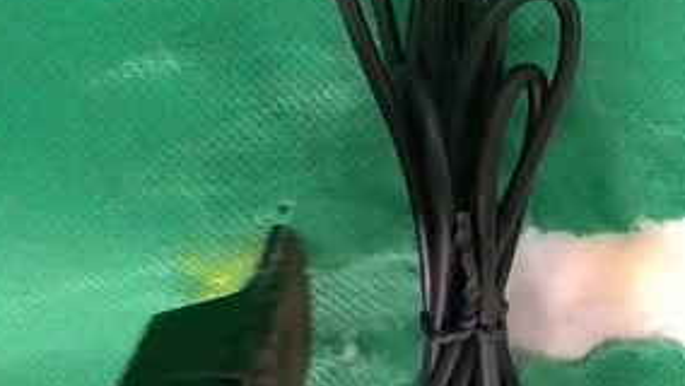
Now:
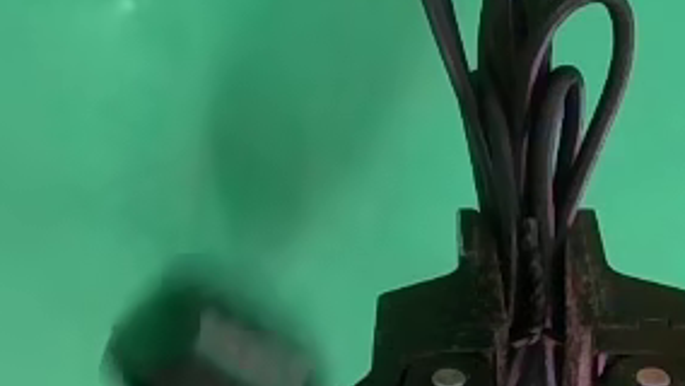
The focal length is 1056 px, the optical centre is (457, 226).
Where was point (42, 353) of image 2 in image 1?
out of view
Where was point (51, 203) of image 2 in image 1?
out of view
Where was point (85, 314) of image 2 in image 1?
out of view
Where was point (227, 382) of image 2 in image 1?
out of view
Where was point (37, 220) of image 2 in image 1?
out of view
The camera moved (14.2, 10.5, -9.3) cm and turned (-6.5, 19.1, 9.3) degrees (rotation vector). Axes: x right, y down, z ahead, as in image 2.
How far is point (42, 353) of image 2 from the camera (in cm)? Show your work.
In image 1: out of view, so can't triangulate
Depth by eye: about 33.4 cm
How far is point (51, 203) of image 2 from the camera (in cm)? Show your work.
In image 1: out of view, so can't triangulate
Depth by eye: about 32.2 cm
